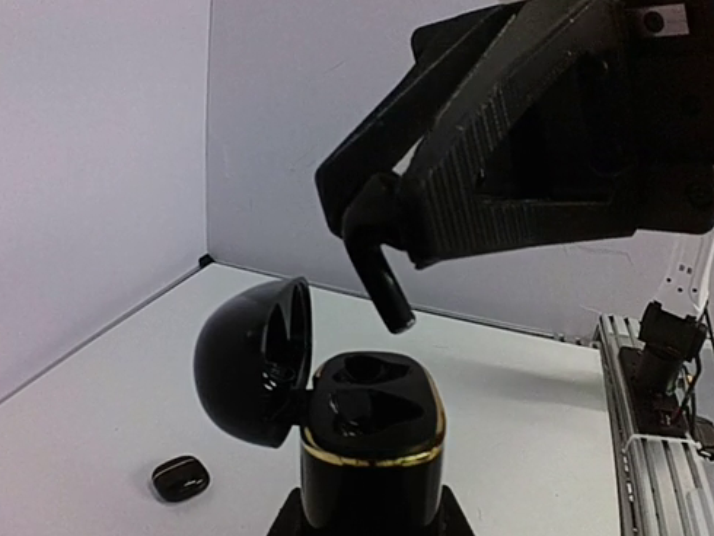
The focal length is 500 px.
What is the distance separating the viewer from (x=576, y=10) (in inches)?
3.78

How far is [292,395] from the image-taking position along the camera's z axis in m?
0.079

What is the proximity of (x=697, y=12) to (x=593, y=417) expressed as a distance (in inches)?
22.87

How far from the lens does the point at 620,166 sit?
11.4 centimetres

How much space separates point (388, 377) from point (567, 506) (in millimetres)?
469

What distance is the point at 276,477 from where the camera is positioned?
466mm

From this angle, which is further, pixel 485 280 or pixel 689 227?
pixel 485 280

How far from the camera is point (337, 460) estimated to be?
0.064 meters

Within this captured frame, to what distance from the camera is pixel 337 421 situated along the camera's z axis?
72 mm

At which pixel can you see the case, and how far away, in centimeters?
[370,475], 6.4 centimeters

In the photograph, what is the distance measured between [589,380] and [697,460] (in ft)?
0.674

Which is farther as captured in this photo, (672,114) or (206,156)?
(206,156)

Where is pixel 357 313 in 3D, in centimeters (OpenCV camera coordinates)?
(0.1, 7.3, 79.0)

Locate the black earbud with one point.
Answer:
(385, 274)

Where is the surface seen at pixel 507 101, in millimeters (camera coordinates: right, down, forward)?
(30, -34, 93)

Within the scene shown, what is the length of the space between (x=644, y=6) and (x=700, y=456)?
586mm

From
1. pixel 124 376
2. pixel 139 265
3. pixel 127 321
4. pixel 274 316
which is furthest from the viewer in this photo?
pixel 139 265

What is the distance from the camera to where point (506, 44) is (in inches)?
3.88

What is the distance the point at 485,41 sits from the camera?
0.120 metres
